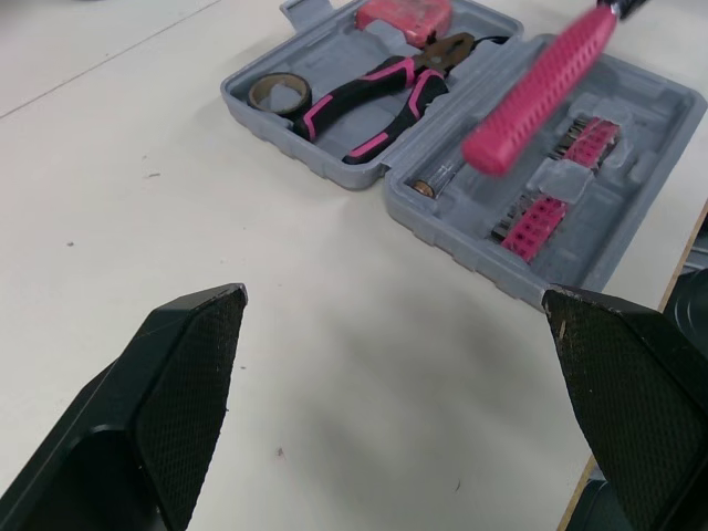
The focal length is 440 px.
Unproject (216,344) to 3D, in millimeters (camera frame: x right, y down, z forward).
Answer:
(-26, 15, 82)

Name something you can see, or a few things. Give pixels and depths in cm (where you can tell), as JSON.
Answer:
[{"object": "tape roll", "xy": [276, 92], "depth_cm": 28.6}, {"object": "pink-and-black pliers", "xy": [376, 94], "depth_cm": 28.3}, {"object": "pink tape measure", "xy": [405, 14]}]

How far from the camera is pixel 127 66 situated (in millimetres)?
323

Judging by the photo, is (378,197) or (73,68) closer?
(378,197)

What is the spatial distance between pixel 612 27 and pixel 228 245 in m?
0.218

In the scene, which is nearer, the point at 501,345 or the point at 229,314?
the point at 229,314

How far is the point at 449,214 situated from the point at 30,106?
0.298 metres

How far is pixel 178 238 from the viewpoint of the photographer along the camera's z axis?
0.774 feet

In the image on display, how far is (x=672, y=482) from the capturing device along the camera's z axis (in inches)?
2.39

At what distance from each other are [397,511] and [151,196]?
210 mm

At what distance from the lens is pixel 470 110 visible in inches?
10.47

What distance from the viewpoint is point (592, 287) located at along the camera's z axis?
201mm

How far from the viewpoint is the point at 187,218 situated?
0.243 m

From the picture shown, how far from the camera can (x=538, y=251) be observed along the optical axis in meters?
0.216

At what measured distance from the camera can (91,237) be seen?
237 mm

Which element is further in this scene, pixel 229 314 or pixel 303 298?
pixel 303 298

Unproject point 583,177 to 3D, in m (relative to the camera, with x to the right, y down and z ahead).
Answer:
(0.124, -0.047, 0.237)

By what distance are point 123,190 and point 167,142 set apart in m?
0.044
